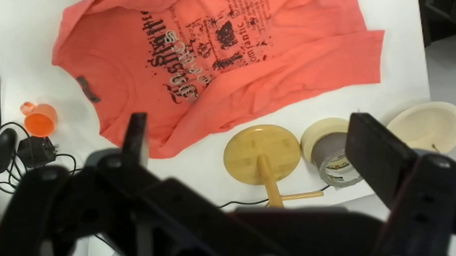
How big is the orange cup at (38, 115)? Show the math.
Actual size: about 6.5 cm
Edge pixels: (38, 104), (38, 137)
Size in the image = 137 - 104 = 33 px
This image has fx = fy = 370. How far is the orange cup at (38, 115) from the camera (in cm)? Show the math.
Depth = focal length * actual size / size in the image = 370 * 6.5 / 33 = 72.9 cm
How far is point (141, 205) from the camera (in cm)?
9.2
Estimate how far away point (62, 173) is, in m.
0.109
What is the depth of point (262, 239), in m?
0.075
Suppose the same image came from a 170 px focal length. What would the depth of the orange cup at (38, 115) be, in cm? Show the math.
Depth = focal length * actual size / size in the image = 170 * 6.5 / 33 = 33.5 cm
